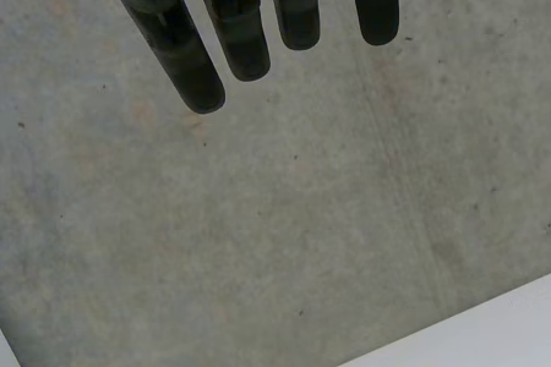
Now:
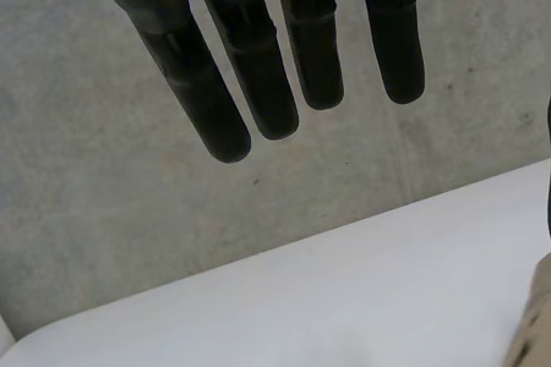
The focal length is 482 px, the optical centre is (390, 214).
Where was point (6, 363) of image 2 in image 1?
out of view
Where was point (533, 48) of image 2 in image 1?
[550, 163]
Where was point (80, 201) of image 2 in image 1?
[143, 345]
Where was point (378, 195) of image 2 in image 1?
[416, 313]
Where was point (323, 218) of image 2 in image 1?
[366, 340]
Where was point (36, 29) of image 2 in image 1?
[106, 200]
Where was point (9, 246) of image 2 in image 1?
out of view
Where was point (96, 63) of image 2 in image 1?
[156, 222]
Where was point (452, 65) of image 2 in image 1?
[476, 187]
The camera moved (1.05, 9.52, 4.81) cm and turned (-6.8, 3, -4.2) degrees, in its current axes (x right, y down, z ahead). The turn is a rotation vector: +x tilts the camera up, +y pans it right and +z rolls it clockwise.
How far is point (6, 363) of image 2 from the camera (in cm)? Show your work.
Same point in image 1: out of view, so can't triangulate
Depth by eye ≈ 54.5 cm
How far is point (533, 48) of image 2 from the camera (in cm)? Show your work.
Same point in image 1: (550, 163)
Lens distortion: small
Without the rotation = (550, 163) rotated by (6.8, -3, 4.2) degrees = (530, 117)
Parallax in y = 117 − 48 = 69 px
Pixels from centre = 117 − 214 = -97 px
Depth = (focal length × move down − pixels from centre × move ahead) ÷ parallax = (482 × 9.52 − (-97) × 4.81) ÷ 69 = (4588.64 − (-466.57)) ÷ 69 = 5055.21 ÷ 69 = 73.3 cm
